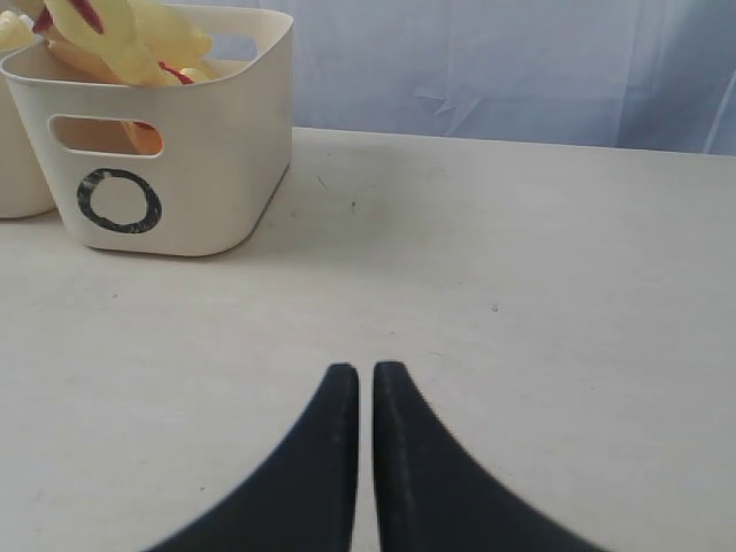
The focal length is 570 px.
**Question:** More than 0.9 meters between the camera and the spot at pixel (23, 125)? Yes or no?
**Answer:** no

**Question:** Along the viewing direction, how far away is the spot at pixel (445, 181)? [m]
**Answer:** approximately 0.588 meters

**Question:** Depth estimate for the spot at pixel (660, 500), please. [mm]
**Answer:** approximately 291 millimeters

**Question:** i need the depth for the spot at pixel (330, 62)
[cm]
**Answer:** approximately 78.3 centimeters

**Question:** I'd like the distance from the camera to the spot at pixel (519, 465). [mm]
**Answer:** approximately 306 millimeters

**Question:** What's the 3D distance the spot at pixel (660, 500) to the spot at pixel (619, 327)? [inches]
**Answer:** approximately 5.3 inches

